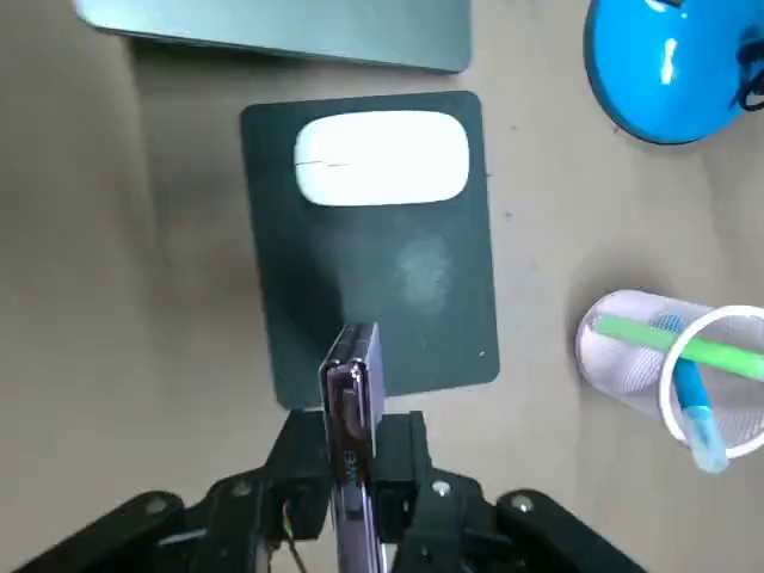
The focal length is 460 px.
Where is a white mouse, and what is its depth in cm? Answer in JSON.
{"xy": [380, 156], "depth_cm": 28.9}
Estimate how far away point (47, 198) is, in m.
0.29
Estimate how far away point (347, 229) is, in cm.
31.6
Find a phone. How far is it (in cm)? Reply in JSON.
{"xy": [355, 382], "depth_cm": 12.0}
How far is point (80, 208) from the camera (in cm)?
29.3
